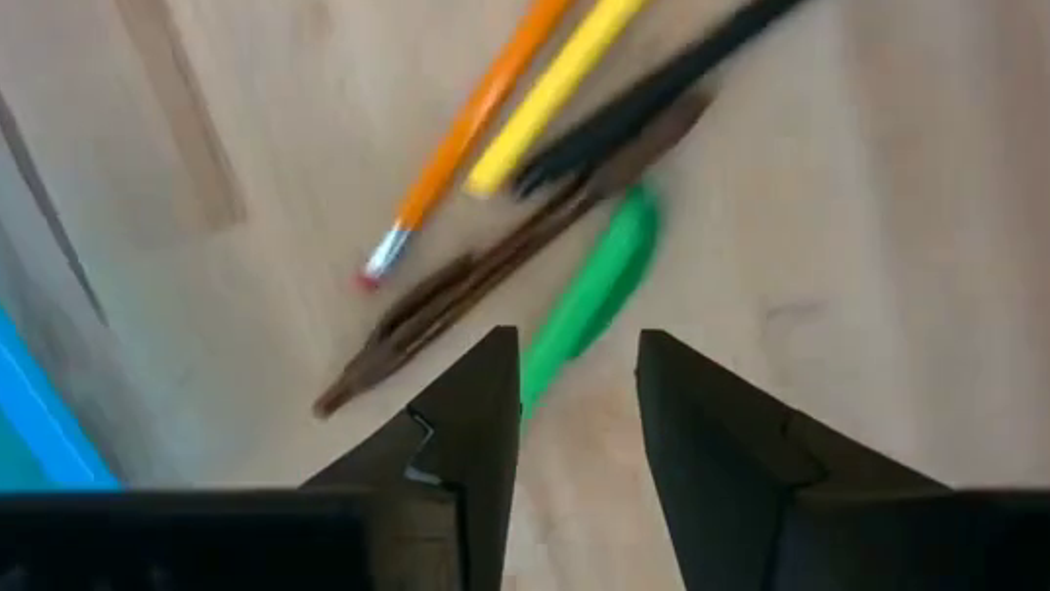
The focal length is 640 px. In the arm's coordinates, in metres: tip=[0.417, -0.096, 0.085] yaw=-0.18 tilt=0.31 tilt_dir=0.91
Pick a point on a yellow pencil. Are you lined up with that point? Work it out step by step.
Yellow pencil: pixel (605, 32)
Going straight down, the gripper lands at: (514, 286)
Error right in the image ≈ 0.025 m
Error up in the image ≈ 0.075 m
Image right, in the arm's axes = (cos(yaw), sin(yaw)) = (cos(-0.18), sin(-0.18)) = (0.984, -0.179)
Image up, in the arm's axes = (-sin(yaw), cos(yaw)) = (0.179, 0.984)
Move = error right * image right + error up * image up = 0.025 * (0.984, -0.179) + 0.075 * (0.179, 0.984) = (0.038, 0.069) m
Goal = tip + move = (0.417, -0.096) + (0.038, 0.069) = (0.455, -0.027) m
Distance to move = sqrt(0.038^2 + 0.069^2) = 0.079 m
Lined up (within 0.02 m)? 0.079 >= 0.02, so no
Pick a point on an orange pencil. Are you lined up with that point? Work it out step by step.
Orange pencil: pixel (499, 83)
Going straight down, the gripper lands at: (514, 286)
Error right in the image ≈ -0.005 m
Error up in the image ≈ 0.060 m
Image right, in the arm's axes = (cos(yaw), sin(yaw)) = (cos(-0.18), sin(-0.18)) = (0.984, -0.179)
Image up, in the arm's axes = (-sin(yaw), cos(yaw)) = (0.179, 0.984)
Move = error right * image right + error up * image up = -0.005 * (0.984, -0.179) + 0.060 * (0.179, 0.984) = (0.006, 0.060) m
Goal = tip + move = (0.417, -0.096) + (0.006, 0.060) = (0.423, -0.036) m
Distance to move = sqrt(0.006^2 + 0.060^2) = 0.060 m
Lined up (within 0.02 m)? 0.060 >= 0.02, so no
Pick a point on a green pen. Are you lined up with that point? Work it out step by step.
Green pen: pixel (597, 278)
Going straight down, the gripper lands at: (514, 286)
Error right in the image ≈ 0.024 m
Error up in the image ≈ 0.003 m
Image right, in the arm's axes = (cos(yaw), sin(yaw)) = (cos(-0.18), sin(-0.18)) = (0.984, -0.179)
Image up, in the arm's axes = (-sin(yaw), cos(yaw)) = (0.179, 0.984)
Move = error right * image right + error up * image up = 0.024 * (0.984, -0.179) + 0.003 * (0.179, 0.984) = (0.024, -0.001) m
Goal = tip + move = (0.417, -0.096) + (0.024, -0.001) = (0.441, -0.097) m
Distance to move = sqrt(0.024^2 + (-0.001)^2) = 0.024 m
Lined up (within 0.02 m)? 0.024 >= 0.02, so no
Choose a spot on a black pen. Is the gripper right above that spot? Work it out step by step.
Black pen: pixel (712, 45)
Going straight down, the gripper lands at: (514, 286)
Error right in the image ≈ 0.062 m
Error up in the image ≈ 0.074 m
Image right, in the arm's axes = (cos(yaw), sin(yaw)) = (cos(-0.18), sin(-0.18)) = (0.984, -0.179)
Image up, in the arm's axes = (-sin(yaw), cos(yaw)) = (0.179, 0.984)
Move = error right * image right + error up * image up = 0.062 * (0.984, -0.179) + 0.074 * (0.179, 0.984) = (0.074, 0.062) m
Goal = tip + move = (0.417, -0.096) + (0.074, 0.062) = (0.491, -0.034) m
Distance to move = sqrt(0.074^2 + 0.062^2) = 0.097 m
Lined up (within 0.02 m)? 0.097 >= 0.02, so no
